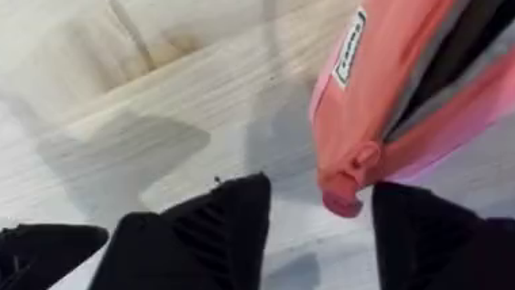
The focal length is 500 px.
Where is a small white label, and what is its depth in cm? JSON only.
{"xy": [358, 23], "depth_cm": 23.1}
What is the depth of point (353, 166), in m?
0.186
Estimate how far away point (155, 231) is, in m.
0.141
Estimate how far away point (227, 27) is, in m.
0.280
